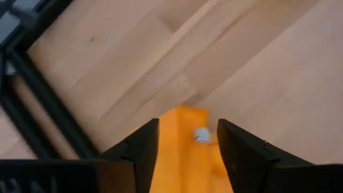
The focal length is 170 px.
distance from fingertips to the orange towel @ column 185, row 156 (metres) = 0.11
